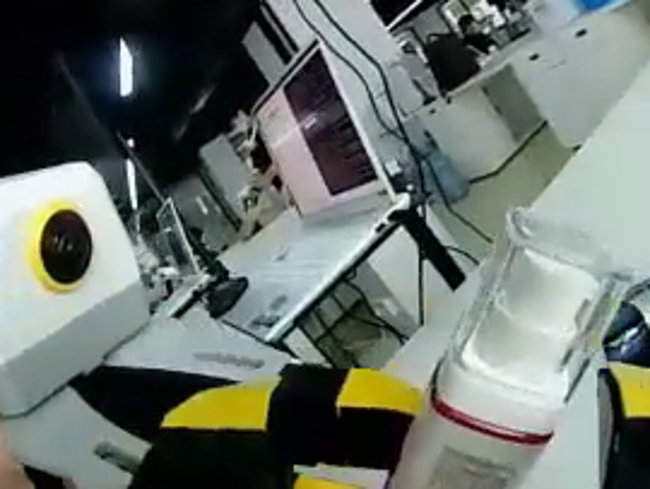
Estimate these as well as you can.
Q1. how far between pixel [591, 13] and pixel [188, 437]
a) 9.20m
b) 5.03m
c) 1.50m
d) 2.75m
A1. d

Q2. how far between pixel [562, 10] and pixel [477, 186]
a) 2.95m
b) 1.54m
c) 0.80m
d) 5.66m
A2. b

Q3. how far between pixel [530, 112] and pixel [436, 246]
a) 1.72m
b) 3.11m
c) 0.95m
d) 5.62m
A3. b

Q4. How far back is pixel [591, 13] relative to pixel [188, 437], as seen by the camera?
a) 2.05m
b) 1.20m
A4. a

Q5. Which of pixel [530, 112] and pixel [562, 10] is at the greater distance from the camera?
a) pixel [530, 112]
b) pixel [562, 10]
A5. a

